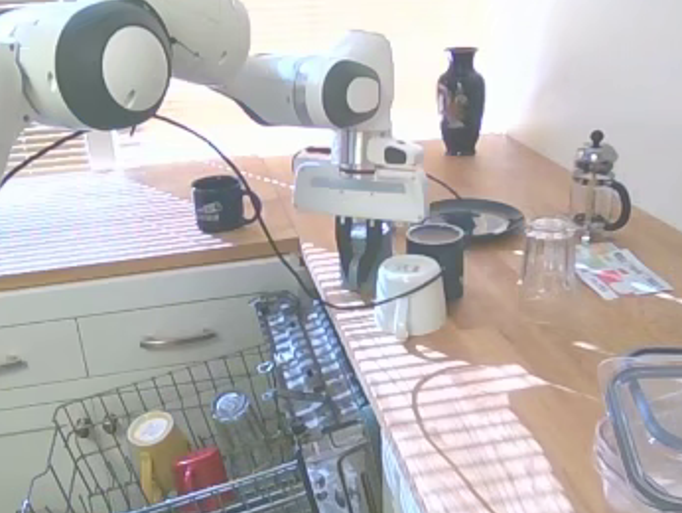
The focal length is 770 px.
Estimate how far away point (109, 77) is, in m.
0.611
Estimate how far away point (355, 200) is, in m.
1.097
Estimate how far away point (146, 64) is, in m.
0.628
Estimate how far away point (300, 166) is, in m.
1.117
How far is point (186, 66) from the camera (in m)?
0.770
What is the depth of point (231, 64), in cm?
79.8
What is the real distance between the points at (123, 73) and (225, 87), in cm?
35.4
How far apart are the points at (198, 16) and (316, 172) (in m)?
0.401
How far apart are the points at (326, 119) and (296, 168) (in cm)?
16.5
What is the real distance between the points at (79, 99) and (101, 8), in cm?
7.5
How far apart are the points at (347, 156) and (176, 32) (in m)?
0.378
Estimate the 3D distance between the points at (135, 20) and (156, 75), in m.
0.046
